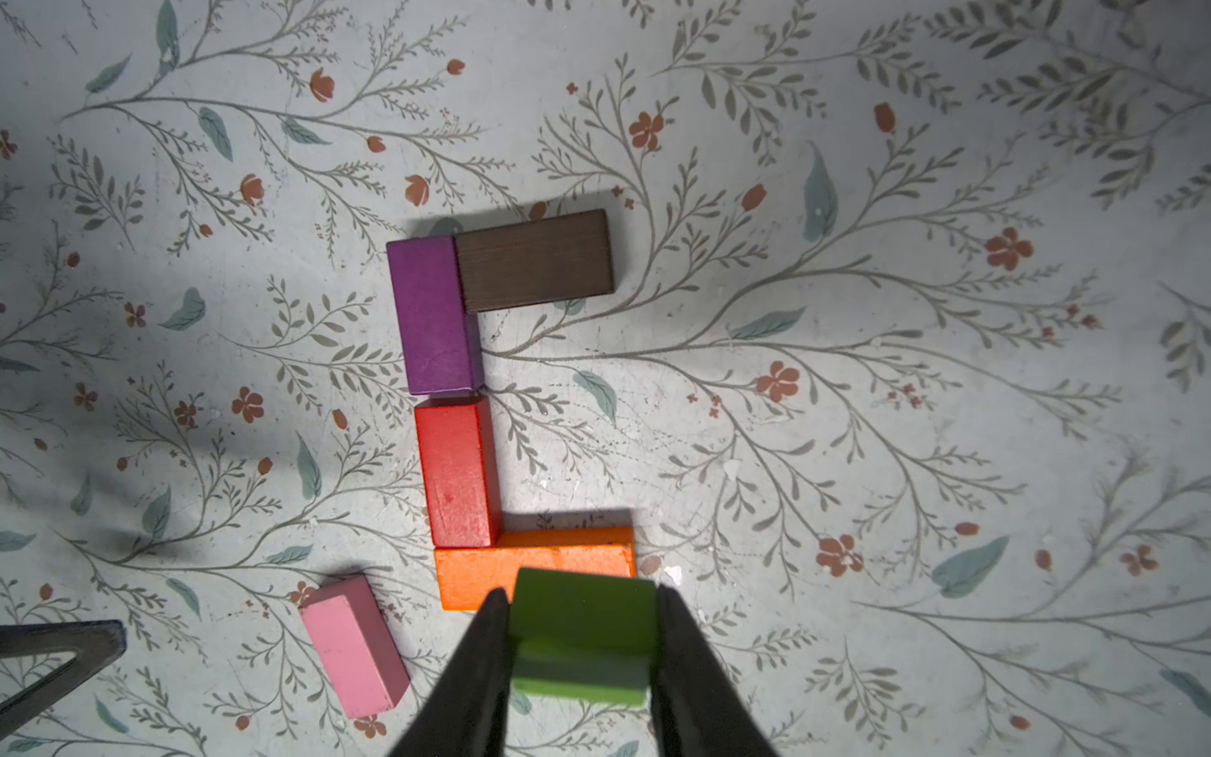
the red rectangular block @ [451, 421] tip-to-tip length: 6.2 cm
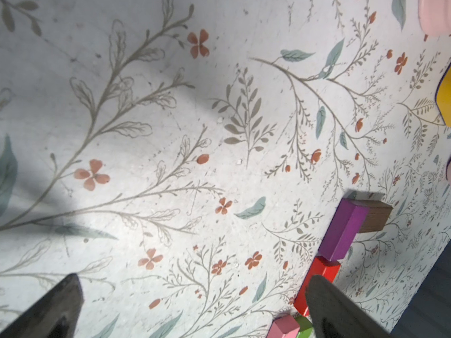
the purple block @ [349, 217] tip-to-tip length: 5.8 cm
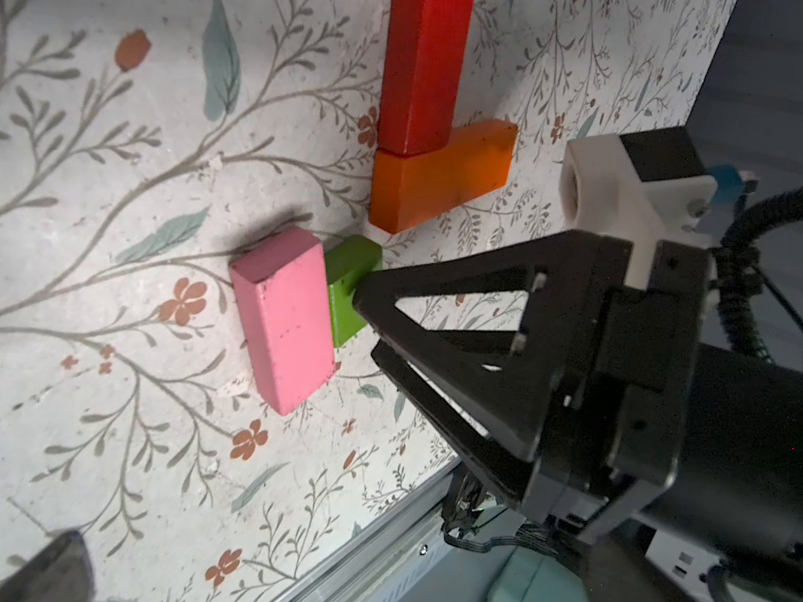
the pink bar @ [281, 289] tip-to-tip length: 5.9 cm
